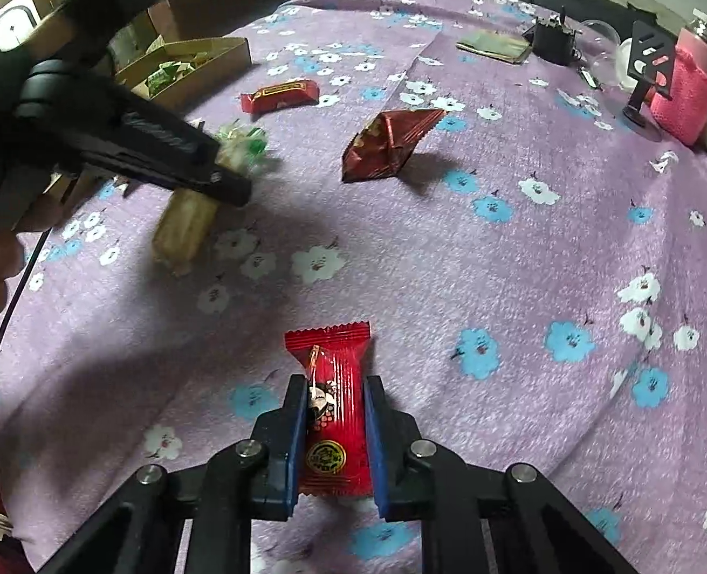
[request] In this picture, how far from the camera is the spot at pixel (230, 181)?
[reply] 0.154 meters
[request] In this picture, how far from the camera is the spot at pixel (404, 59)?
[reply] 0.285 meters
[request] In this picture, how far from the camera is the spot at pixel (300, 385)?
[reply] 0.105 meters
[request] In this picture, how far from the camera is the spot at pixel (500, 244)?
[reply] 0.160 meters
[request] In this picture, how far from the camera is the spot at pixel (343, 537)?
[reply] 0.097 meters
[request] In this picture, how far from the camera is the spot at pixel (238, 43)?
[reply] 0.302 meters
